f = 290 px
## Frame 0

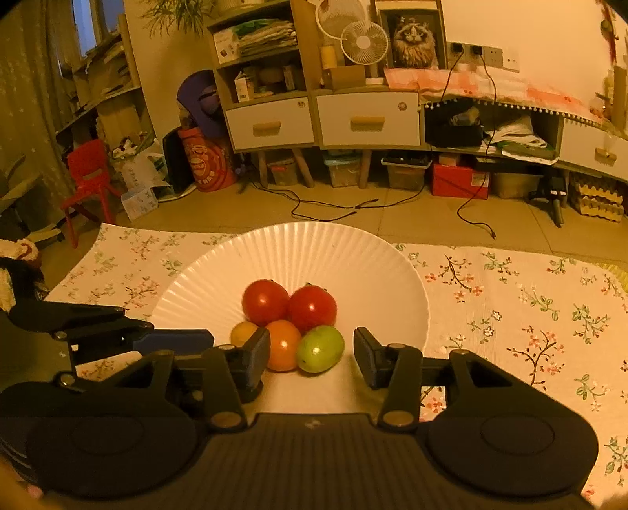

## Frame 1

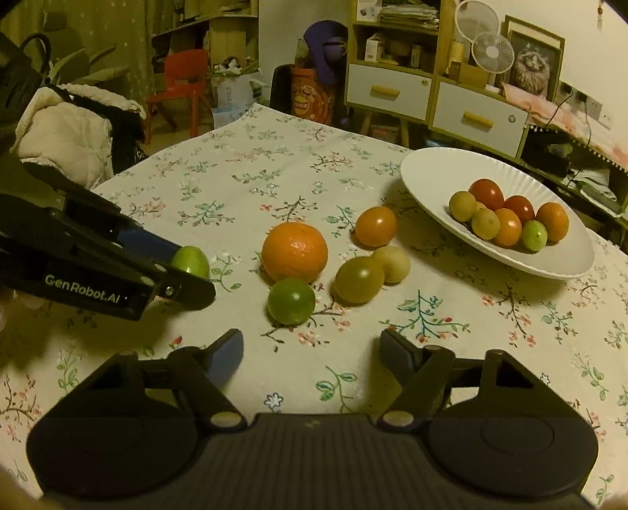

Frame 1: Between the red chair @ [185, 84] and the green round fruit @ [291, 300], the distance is 1690 millimeters.
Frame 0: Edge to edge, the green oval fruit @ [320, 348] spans 33 millimeters.
